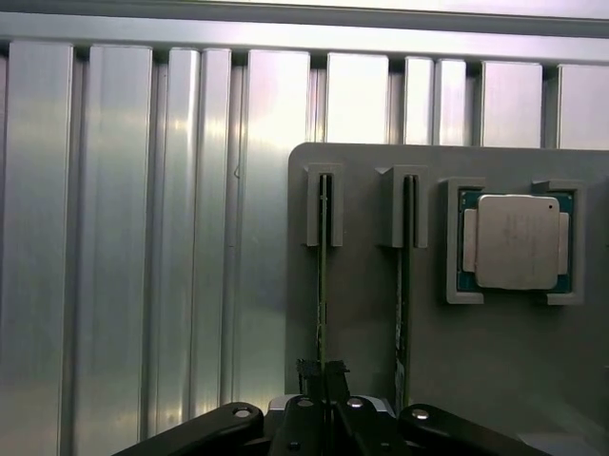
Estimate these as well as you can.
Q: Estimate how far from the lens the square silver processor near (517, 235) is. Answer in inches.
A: 6.6
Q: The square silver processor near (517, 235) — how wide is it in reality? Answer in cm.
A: 3.8
